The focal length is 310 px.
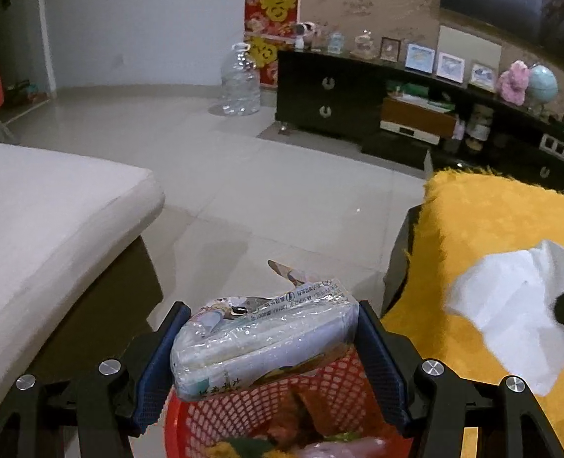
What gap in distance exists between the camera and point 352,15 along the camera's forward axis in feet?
4.480

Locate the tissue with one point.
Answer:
(517,314)

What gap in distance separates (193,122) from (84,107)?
1263mm

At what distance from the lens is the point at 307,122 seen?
1408 mm

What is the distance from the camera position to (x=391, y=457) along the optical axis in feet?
0.657

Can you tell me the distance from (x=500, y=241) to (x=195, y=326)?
0.449 metres

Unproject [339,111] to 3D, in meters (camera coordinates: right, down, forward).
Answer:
(0.266, -0.540, 1.323)

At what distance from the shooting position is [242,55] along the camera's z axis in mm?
1549

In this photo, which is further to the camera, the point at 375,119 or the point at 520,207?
the point at 375,119

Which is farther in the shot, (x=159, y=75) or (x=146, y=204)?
(x=159, y=75)

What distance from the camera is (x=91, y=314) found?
0.372 m

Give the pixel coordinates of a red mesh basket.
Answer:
[190,453]

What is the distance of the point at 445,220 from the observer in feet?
1.299

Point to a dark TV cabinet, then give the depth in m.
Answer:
(328, 96), 1.294 m

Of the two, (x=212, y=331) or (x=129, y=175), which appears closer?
(x=212, y=331)

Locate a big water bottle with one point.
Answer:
[239,81]

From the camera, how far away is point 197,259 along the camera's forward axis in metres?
0.853

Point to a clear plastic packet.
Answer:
(264, 339)

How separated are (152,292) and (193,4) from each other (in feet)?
6.481

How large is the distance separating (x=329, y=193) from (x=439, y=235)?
2.524ft

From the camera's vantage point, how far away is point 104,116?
1.775 metres

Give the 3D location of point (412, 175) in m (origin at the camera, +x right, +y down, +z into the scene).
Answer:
(0.592, -0.243, 1.286)
